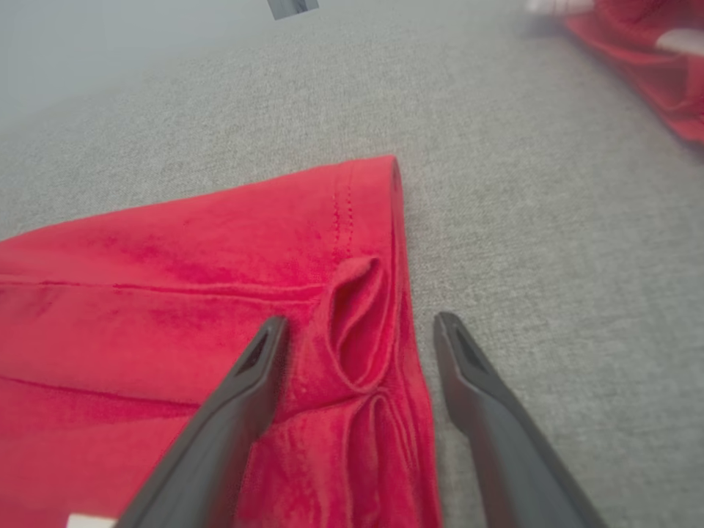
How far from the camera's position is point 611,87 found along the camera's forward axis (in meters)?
0.131

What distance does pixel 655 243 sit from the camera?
9.4cm

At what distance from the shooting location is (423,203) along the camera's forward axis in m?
0.121

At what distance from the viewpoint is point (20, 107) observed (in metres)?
0.658

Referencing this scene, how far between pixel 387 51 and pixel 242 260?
5.49 inches

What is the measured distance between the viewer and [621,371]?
0.081m

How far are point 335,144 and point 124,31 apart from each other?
0.629 metres

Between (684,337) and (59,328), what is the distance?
18.2 cm

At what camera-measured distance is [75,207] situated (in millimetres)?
179

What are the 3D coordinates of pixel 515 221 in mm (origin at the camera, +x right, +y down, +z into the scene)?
(49, -13, 109)

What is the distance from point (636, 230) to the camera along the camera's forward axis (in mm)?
98

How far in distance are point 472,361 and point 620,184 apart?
0.237ft

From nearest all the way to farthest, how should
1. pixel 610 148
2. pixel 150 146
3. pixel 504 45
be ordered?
pixel 610 148, pixel 504 45, pixel 150 146

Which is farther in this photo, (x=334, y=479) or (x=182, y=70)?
(x=182, y=70)

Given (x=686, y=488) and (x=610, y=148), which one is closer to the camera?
(x=686, y=488)

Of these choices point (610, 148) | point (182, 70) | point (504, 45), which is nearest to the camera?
point (610, 148)

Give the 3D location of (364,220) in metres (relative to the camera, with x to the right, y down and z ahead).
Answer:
(0.004, -0.013, 0.111)

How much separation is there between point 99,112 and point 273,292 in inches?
9.63

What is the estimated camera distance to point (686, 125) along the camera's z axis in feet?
0.360

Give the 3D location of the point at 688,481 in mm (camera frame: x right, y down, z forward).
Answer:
(69, 44, 67)

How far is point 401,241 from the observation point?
111 mm

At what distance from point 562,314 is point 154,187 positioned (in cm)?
17.0

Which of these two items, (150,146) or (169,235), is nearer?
(169,235)
